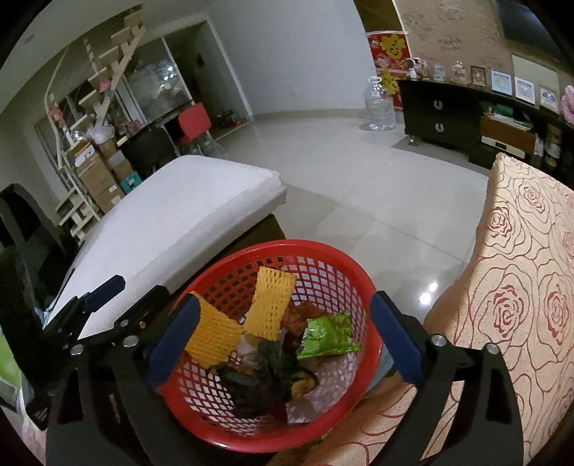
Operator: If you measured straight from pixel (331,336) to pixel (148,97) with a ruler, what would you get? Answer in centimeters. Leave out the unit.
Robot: 361.3
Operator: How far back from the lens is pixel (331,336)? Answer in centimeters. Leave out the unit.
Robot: 18.7
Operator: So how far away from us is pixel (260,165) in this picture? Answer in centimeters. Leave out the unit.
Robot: 169.9
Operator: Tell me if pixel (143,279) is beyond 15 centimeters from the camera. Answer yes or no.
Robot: Yes.
